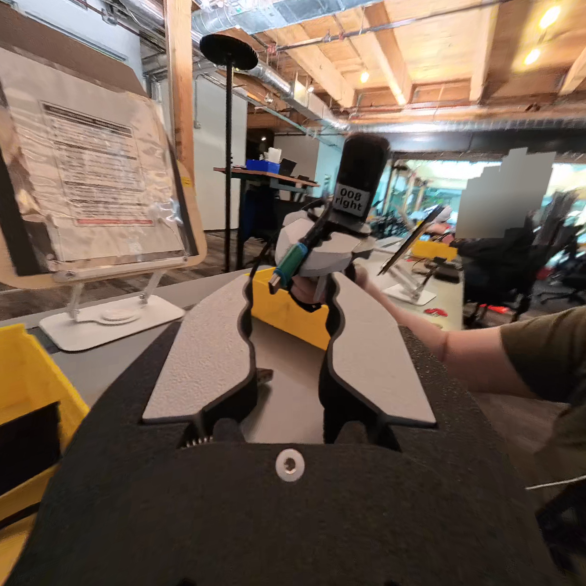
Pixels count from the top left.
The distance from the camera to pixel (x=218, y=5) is 2.29 metres.
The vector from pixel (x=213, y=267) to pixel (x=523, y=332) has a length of 3.29 metres.
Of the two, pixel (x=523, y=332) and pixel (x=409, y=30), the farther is pixel (x=409, y=30).
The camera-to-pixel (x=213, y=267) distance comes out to 3.30 metres.
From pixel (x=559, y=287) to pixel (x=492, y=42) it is 3.82 metres.
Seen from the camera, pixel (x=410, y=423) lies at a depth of 0.06 metres.
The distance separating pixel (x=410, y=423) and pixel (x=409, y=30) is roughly 5.47 metres.
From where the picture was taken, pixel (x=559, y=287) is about 3.95 metres away.
